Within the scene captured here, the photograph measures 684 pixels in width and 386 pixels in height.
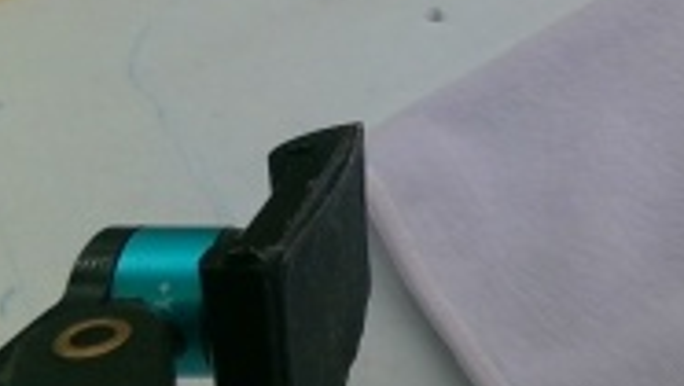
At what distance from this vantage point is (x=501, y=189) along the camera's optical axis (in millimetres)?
224

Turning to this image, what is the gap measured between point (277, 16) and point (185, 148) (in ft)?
0.189

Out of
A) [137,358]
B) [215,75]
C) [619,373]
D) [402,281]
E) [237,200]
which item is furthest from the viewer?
[215,75]

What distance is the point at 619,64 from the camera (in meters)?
0.241

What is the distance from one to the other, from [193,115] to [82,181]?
0.036 meters

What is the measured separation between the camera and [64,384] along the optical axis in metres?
0.067

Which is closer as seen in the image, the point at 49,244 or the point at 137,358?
the point at 137,358

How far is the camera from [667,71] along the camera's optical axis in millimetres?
237

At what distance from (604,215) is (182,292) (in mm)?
158

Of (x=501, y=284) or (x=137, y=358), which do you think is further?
(x=501, y=284)

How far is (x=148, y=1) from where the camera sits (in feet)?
0.949

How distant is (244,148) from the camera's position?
24.7cm

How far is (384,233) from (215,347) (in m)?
0.148

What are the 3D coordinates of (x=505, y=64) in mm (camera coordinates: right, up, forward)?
(52, 41, 248)

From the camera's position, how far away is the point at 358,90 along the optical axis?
0.829 ft

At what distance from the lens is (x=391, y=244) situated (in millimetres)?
221

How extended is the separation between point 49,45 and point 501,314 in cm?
17.7

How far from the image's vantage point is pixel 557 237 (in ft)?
0.698

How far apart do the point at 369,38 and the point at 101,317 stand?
0.201 metres

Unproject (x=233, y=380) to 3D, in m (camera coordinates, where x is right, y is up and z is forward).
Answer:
(-0.009, -0.017, 0.077)

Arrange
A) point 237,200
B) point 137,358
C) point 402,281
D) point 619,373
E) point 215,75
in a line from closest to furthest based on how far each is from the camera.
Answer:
point 137,358, point 619,373, point 402,281, point 237,200, point 215,75

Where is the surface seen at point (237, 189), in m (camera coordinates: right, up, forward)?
(-0.029, 0.001, 0.240)
